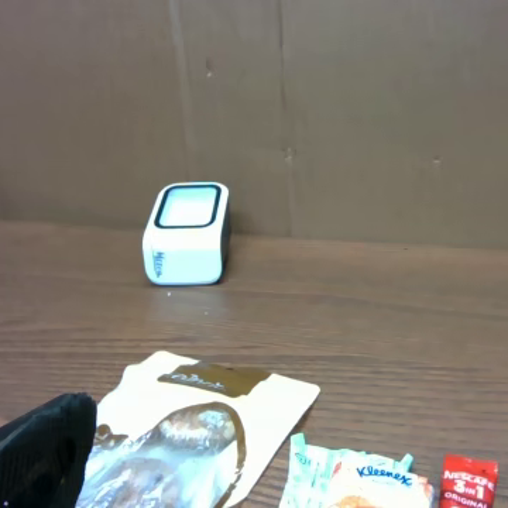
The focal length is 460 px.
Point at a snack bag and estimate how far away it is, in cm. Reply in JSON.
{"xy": [470, 473], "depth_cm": 28.4}
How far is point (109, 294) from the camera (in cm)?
51.7
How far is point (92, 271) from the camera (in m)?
0.571
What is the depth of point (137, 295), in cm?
51.2
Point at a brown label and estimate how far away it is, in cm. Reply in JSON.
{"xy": [213, 378], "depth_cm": 37.9}
